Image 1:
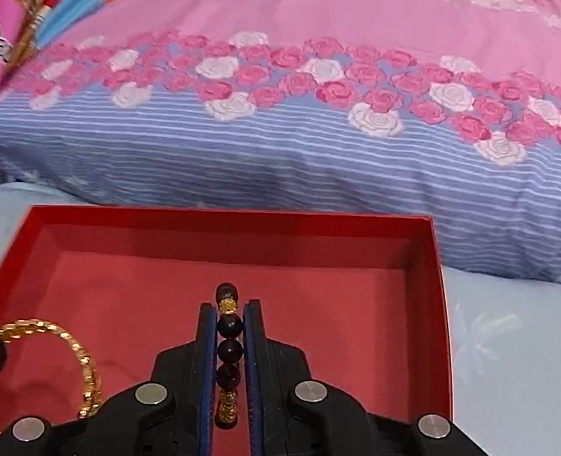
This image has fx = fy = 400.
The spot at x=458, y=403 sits 17.6 cm from the camera.
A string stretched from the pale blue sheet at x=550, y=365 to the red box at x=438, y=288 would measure 9.5 cm.
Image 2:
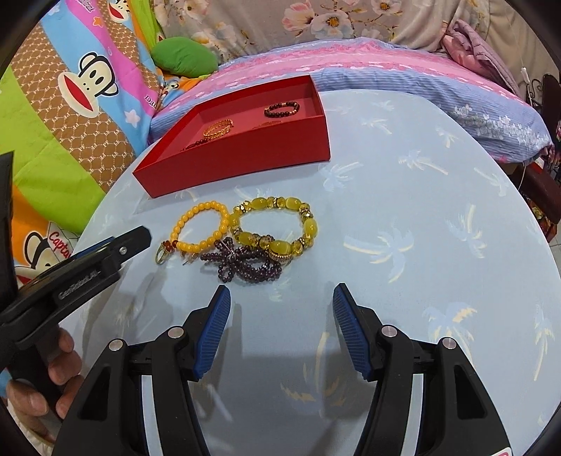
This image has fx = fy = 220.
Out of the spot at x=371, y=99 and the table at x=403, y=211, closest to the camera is the table at x=403, y=211.
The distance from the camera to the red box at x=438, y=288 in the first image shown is 17.6 cm.
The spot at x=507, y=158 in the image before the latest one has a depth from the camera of 23.3 cm.
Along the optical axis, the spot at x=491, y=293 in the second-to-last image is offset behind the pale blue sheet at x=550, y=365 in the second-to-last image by 3.4 cm.
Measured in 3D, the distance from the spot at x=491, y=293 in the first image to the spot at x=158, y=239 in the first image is 20.3 cm.
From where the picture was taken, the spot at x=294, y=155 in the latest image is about 20.5 cm away.
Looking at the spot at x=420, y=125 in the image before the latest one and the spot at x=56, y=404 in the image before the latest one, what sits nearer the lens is the spot at x=56, y=404 in the image before the latest one.
